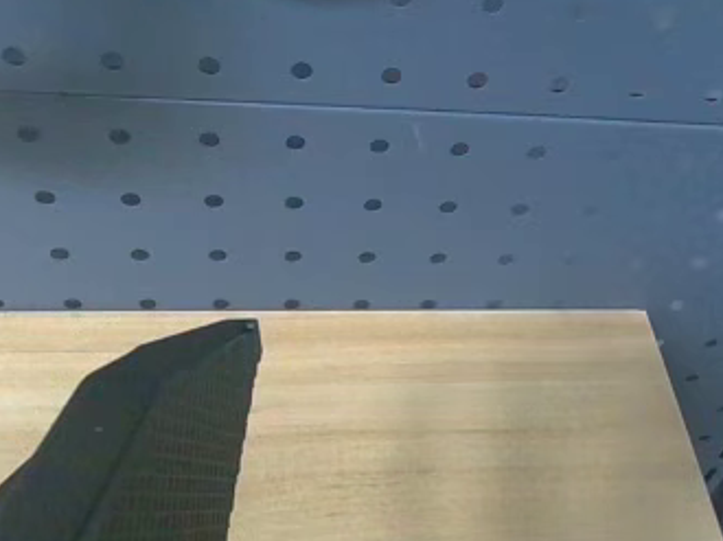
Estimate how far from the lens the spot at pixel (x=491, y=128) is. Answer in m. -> Maybe 0.243 m.
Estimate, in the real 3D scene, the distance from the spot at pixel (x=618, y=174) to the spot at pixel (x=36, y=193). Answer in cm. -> It's about 17.3 cm.
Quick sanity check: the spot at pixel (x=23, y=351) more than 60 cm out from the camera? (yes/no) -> No
